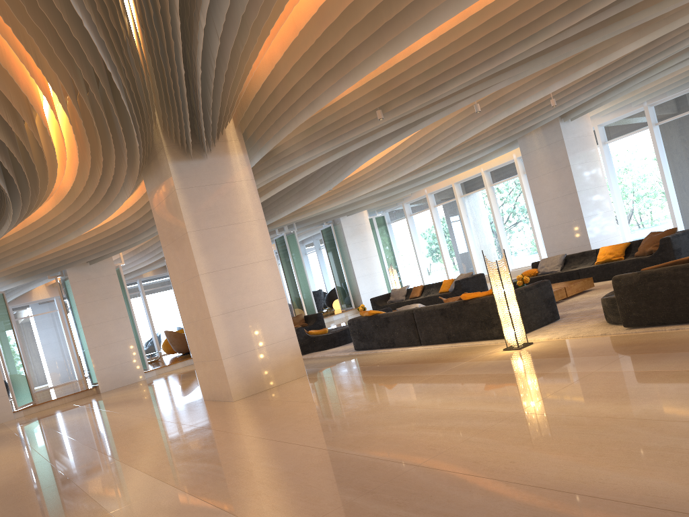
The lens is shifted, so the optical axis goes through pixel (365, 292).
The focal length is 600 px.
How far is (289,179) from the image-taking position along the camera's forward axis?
12.4 meters

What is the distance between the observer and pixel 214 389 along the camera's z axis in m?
9.03

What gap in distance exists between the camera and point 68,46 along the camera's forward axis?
4.92 m

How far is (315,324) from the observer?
1645 centimetres

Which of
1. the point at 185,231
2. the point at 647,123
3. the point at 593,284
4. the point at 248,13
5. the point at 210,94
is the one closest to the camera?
the point at 248,13

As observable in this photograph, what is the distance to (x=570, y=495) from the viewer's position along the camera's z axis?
284 centimetres

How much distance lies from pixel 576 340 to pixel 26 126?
884cm

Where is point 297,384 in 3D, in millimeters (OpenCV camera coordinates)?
(-985, 1317, 8634)

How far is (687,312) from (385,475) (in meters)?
3.61

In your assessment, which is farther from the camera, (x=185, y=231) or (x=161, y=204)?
(x=161, y=204)

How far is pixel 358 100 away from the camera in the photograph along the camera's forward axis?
9057 mm

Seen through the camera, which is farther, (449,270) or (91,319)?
(449,270)

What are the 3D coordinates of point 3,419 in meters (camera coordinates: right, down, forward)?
(-9.27, 3.23, 15.27)

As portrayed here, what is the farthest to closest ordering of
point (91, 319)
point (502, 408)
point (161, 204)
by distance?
point (91, 319) → point (161, 204) → point (502, 408)

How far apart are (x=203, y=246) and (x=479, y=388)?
4.83 m

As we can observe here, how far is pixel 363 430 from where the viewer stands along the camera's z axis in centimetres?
505

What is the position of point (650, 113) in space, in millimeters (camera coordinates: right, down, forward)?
(6931, -4362, 14504)

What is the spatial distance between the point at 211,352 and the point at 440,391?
168 inches

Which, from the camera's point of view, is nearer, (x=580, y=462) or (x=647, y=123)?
(x=580, y=462)

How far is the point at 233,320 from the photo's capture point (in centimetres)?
868

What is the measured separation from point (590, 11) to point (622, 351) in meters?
4.04

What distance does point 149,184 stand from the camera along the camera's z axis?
30.5 ft

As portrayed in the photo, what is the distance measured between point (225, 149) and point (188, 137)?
930mm
